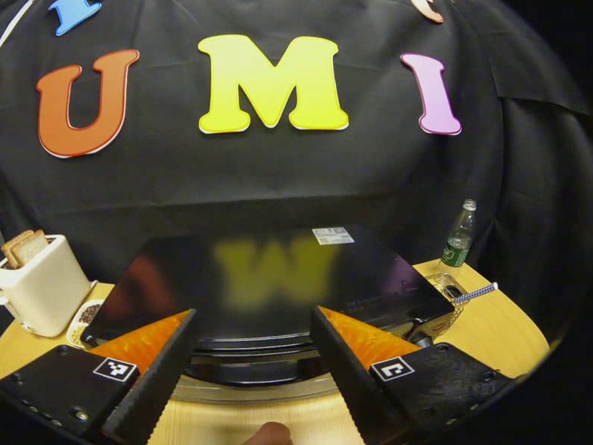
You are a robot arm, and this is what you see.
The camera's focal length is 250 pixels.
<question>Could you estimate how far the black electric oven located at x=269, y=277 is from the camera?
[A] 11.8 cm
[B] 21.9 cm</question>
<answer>[B] 21.9 cm</answer>
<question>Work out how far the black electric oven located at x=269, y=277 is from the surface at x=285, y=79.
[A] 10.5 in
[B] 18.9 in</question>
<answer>[B] 18.9 in</answer>
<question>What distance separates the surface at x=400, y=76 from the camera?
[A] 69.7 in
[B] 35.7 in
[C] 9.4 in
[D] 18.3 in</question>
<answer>[D] 18.3 in</answer>
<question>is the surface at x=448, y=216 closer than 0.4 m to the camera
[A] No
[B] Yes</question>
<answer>[A] No</answer>
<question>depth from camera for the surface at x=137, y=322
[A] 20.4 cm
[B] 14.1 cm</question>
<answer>[B] 14.1 cm</answer>
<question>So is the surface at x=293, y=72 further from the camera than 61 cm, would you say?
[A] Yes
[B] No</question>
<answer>[B] No</answer>
